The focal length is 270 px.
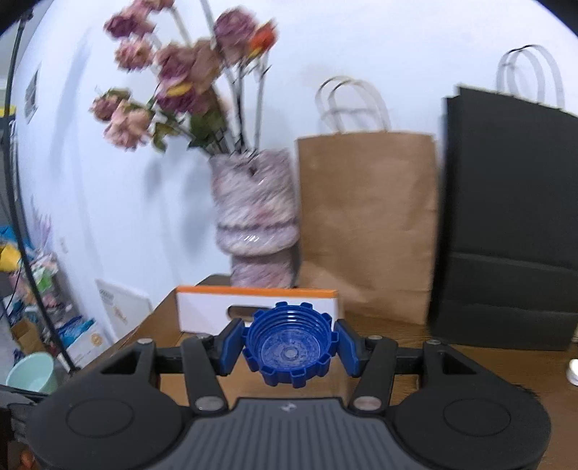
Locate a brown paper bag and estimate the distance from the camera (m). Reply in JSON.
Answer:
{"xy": [369, 223], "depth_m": 0.356}

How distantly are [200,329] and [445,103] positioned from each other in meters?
0.47

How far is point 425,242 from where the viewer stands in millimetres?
330

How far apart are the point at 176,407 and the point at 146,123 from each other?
1.244 ft

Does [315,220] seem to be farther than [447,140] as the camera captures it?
Yes

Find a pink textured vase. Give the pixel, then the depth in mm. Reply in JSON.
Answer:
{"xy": [254, 220], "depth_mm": 365}

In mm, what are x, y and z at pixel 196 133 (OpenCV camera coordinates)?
(-140, -188, 353)

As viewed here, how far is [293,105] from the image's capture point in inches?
15.60

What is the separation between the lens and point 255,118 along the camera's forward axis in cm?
42.9

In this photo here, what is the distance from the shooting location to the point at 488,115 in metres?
0.21

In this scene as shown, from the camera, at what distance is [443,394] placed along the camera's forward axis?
54mm

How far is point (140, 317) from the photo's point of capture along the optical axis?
2.781ft

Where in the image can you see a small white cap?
(573, 372)

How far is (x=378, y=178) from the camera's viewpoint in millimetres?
335

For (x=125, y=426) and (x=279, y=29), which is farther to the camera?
(x=279, y=29)

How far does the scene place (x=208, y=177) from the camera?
1.718 ft

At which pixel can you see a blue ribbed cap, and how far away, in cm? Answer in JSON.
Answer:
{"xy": [287, 352], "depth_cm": 12.8}

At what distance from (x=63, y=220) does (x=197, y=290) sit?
1.19 meters

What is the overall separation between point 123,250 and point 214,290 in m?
0.62

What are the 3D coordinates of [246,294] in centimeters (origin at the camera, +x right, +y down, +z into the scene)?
(-5.7, 4.5, 34.3)

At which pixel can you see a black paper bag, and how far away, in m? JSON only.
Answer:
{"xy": [505, 231], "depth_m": 0.241}

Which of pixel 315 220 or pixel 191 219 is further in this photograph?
pixel 191 219
